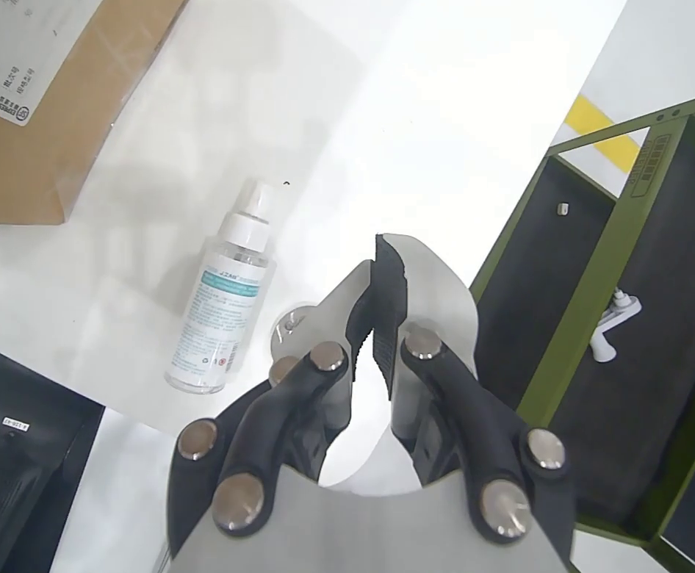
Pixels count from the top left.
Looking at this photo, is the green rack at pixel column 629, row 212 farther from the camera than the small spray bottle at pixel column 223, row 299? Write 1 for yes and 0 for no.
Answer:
1
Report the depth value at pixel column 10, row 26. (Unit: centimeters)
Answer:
about 13.4 cm
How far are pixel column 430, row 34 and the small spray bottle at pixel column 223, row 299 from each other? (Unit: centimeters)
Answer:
about 24.5 cm
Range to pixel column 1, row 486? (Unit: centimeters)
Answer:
about 57.8 cm
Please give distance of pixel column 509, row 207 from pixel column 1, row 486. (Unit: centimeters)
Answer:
about 83.9 cm
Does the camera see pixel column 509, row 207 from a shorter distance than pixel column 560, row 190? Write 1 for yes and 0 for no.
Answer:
1
